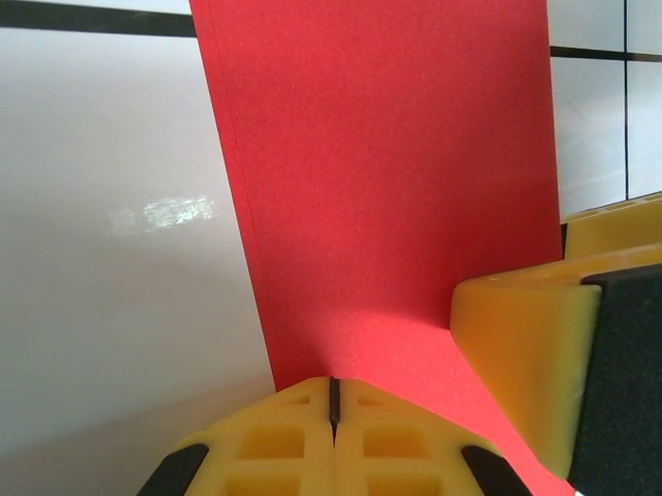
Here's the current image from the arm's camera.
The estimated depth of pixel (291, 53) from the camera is 84mm.
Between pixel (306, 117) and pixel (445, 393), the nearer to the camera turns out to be pixel (306, 117).
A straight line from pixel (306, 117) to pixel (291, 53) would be 13mm long.
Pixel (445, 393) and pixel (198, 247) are 83mm apart.
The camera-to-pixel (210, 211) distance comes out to 80mm.
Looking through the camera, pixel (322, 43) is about 87mm away.
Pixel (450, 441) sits 65mm from the camera.
